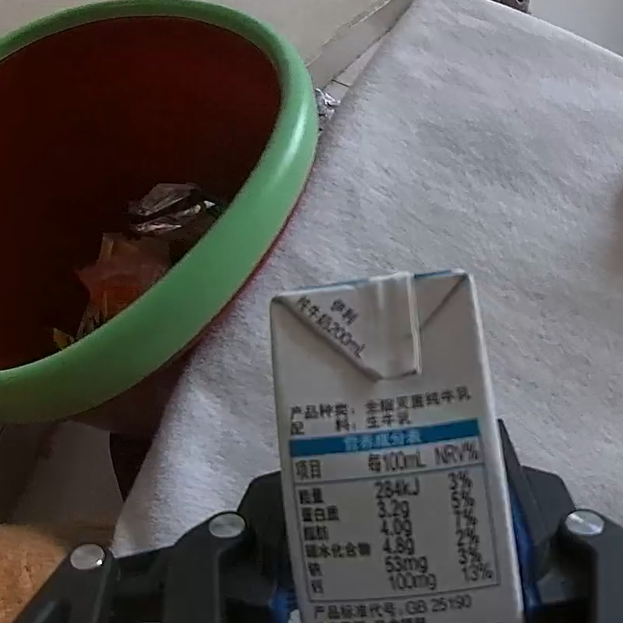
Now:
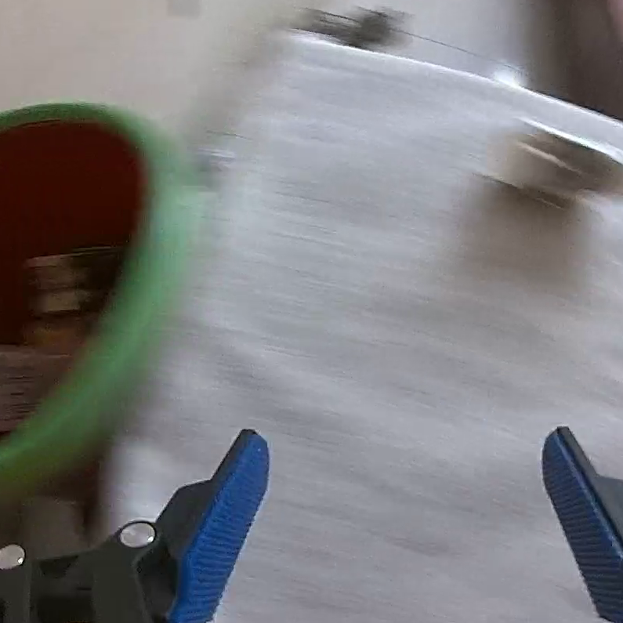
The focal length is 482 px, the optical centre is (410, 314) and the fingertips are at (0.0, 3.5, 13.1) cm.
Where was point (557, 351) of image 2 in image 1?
out of view
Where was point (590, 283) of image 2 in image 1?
out of view
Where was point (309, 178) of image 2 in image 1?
[445, 124]
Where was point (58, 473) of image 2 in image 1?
[107, 398]
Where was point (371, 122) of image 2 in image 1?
[515, 79]
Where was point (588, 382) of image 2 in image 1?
out of view
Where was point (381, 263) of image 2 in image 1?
[512, 230]
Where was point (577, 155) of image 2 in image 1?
out of view
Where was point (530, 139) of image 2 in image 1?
out of view
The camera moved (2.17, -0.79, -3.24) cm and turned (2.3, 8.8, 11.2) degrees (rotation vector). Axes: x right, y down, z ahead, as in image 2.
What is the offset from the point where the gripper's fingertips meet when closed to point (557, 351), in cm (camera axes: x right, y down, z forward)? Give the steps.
In image 1: out of view, so can't triangulate
Estimated depth: about 25.6 cm
Right of the camera: about 8.1 cm
Down from the camera: about 2.1 cm
Offset = (right, down, depth) - fingertips = (8.1, 2.1, 25.6) - (0.0, 3.5, 13.1) = (8.1, -1.4, 12.5) cm
Would the fingertips close on that exact spot? no
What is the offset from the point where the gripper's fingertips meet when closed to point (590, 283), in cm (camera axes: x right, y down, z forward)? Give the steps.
In image 1: out of view, so can't triangulate
Estimated depth: about 28.5 cm
Right of the camera: about 11.2 cm
Down from the camera: about -1.9 cm
Offset = (right, down, depth) - fingertips = (11.2, -1.9, 28.5) - (0.0, 3.5, 13.1) = (11.2, -5.4, 15.4) cm
Would the fingertips close on that exact spot? no
